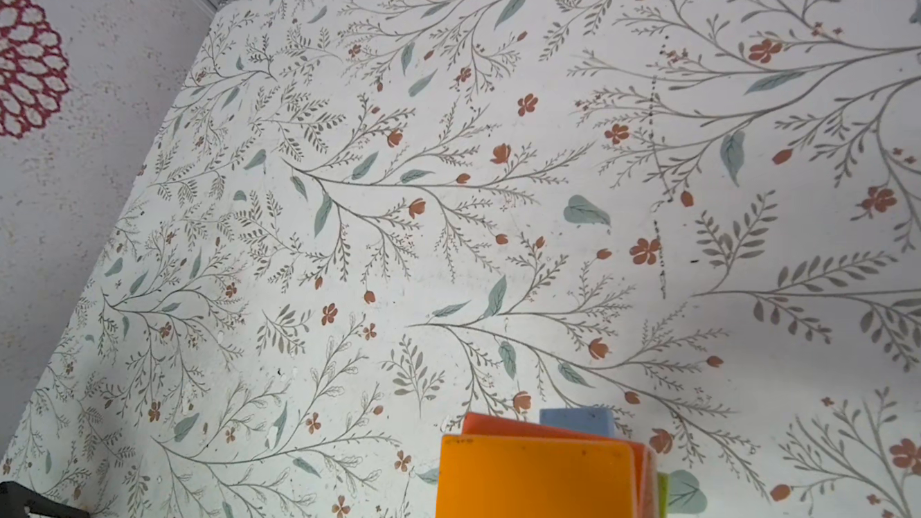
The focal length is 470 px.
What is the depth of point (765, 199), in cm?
25.1
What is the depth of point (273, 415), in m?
0.36
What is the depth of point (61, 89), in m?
0.57
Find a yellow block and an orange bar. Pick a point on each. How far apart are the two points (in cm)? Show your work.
Yellow block: pixel (534, 495), depth ~ 13.2 cm
Orange bar: pixel (645, 460), depth ~ 14.1 cm
Offset in the image plane ~ 3.6 cm
Depth offset = 14.1 - 13.2 = 0.9 cm
Straight-line distance = sqrt(offset in the image plane**2 + depth offset**2) = sqrt(3.6**2 + 0.9**2) = 3.7 cm
